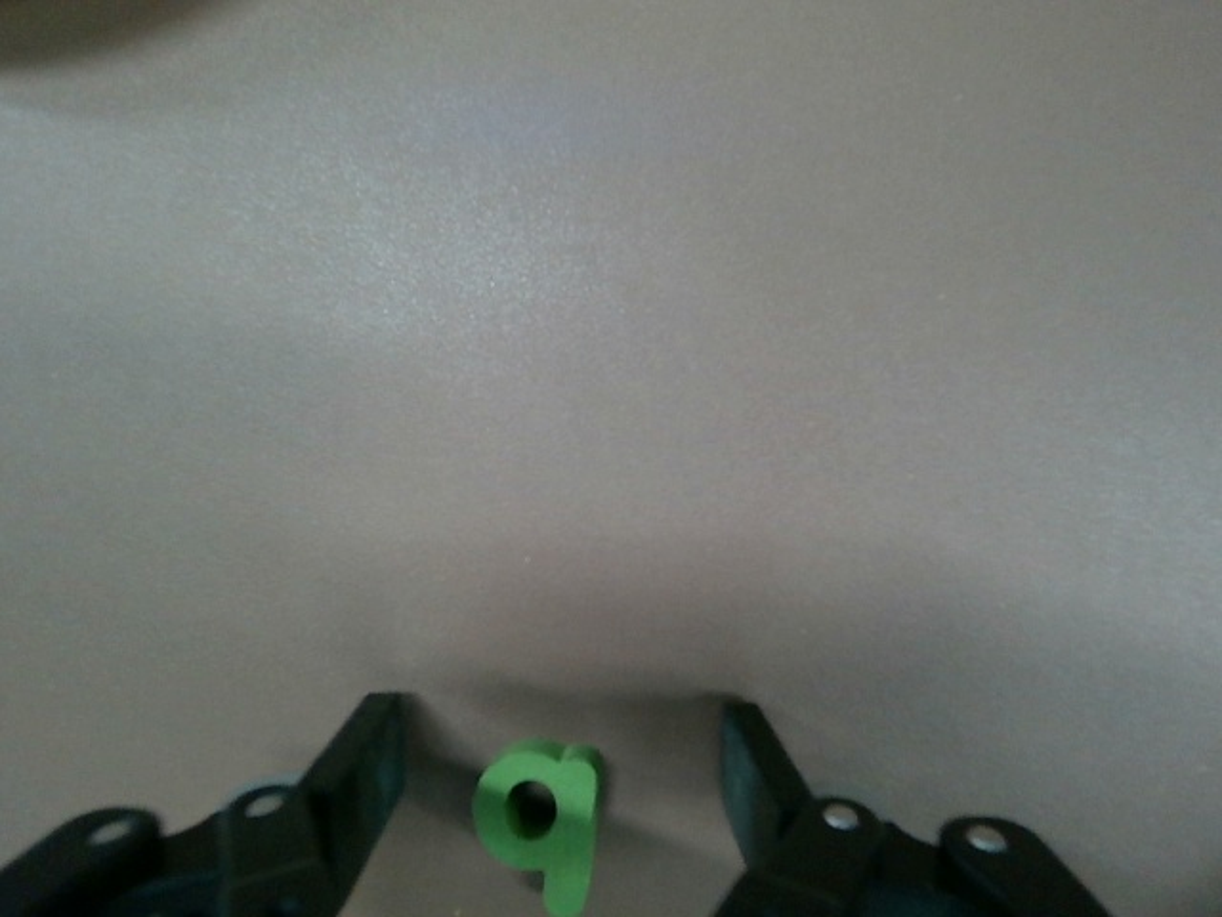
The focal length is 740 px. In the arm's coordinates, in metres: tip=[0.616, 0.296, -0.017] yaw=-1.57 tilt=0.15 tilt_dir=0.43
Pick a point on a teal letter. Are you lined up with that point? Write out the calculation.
Teal letter: at (537, 797)
Spot straight below the gripper: (567, 730)
Gap right in the picture: about -0.005 m
Gap up in the picture: about -0.010 m
Picture right, in the arm's axes = (cos(yaw), sin(yaw)) = (cos(-1.57), sin(-1.57)) = (0.001, -1.000)
Picture up, in the arm's axes = (-sin(yaw), cos(yaw)) = (1.000, 0.001)
Move = gap right * picture right + gap up * picture up = -0.005 * (0.001, -1.000) + (-0.010) * (1.000, 0.001) = (-0.010, 0.005) m
New position = tip + move = (0.616, 0.296) + (-0.010, 0.005) = (0.606, 0.301) m
Length of the move = sqrt((-0.010)^2 + 0.005^2) = 0.011 m
Lined up (within 0.02 m)? 0.011 < 0.02, so yes
